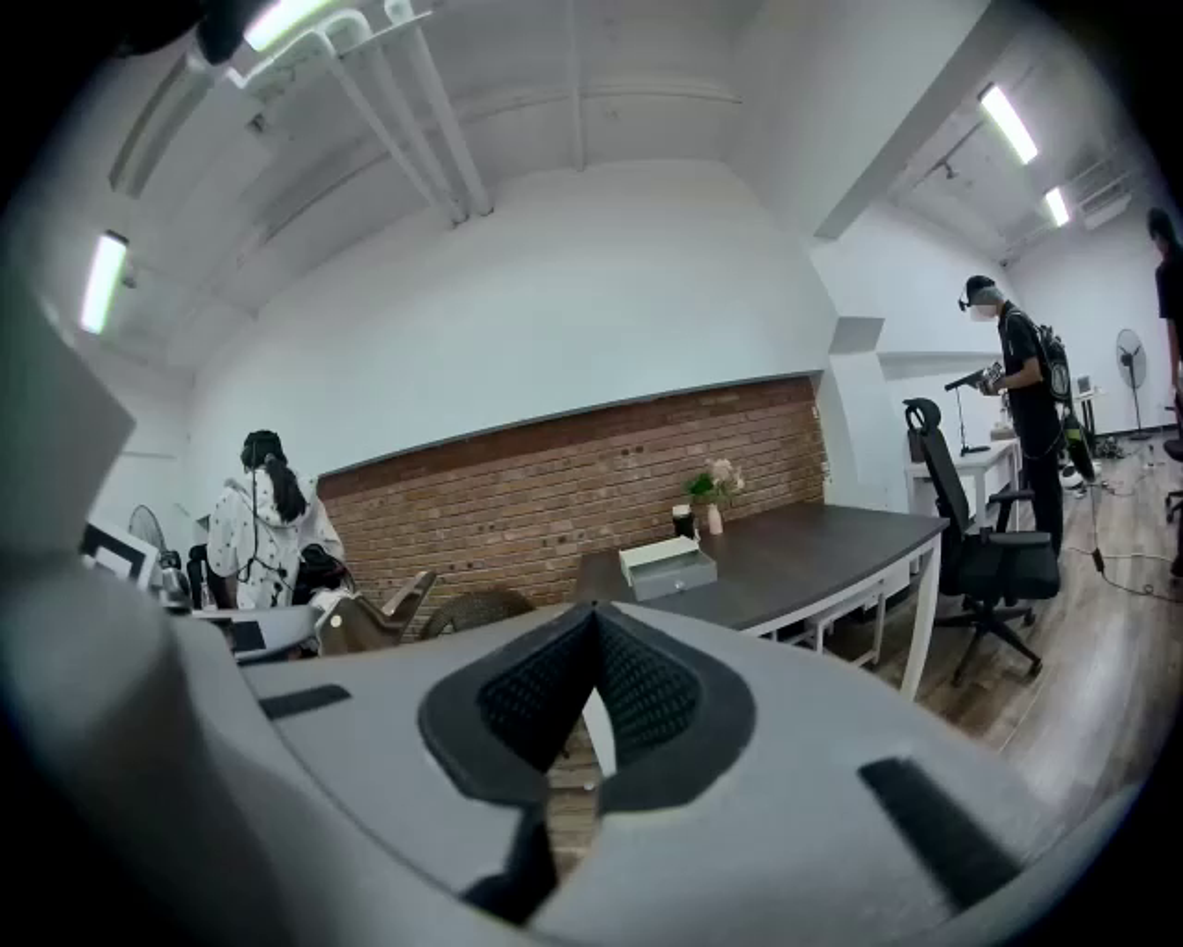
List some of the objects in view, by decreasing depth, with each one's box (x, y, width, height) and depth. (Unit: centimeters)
1. brown chair: [418, 588, 116, 52], 116.2 cm
2. black cup: [673, 505, 24, 35], 114.3 cm
3. gray box: [630, 551, 87, 50], 71.3 cm

